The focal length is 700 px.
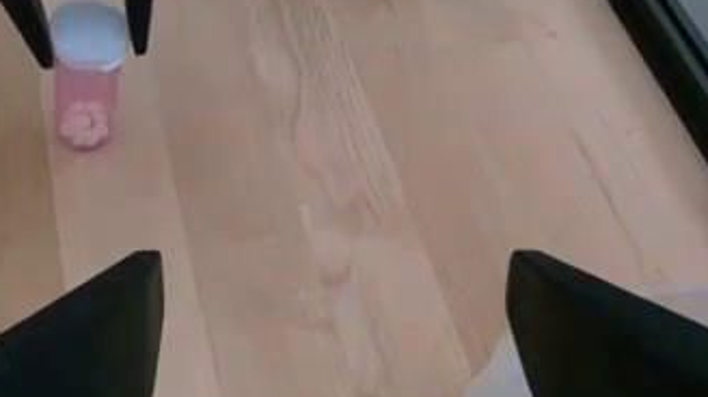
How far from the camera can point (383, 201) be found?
0.965ft

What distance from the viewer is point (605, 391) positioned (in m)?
0.085

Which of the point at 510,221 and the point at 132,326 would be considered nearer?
the point at 132,326

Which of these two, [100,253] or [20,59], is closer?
[100,253]

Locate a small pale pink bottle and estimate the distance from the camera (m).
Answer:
[85,85], 0.227 m

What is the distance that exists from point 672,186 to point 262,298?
20.2 centimetres

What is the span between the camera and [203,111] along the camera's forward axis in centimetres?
29.0

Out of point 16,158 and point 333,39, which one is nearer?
point 16,158

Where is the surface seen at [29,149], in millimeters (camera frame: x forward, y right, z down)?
(259, -127, -19)

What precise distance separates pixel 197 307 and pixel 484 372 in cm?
10.7

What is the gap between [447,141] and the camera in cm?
31.8

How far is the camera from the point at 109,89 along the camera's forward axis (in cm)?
23.9

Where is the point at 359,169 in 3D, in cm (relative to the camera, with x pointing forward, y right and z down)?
(29.8, 0.1, -1.3)

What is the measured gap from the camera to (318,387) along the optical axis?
25.1 cm

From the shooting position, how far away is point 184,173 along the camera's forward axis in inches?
10.79

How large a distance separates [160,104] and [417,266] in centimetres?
12.5

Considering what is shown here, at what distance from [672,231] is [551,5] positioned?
132mm

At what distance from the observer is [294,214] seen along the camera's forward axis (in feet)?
0.916
